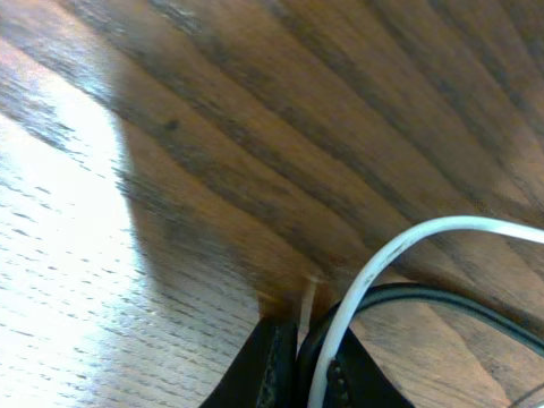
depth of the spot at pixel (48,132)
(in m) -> ~0.069 metres
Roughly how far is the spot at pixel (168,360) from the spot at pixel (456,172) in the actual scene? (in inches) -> ~3.4 inches
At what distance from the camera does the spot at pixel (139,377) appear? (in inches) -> ~3.9 inches
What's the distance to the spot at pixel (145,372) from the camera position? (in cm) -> ~9.8 centimetres
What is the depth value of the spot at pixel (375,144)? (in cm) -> ~7.6 centimetres
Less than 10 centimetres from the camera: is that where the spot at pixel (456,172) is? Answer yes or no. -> Yes
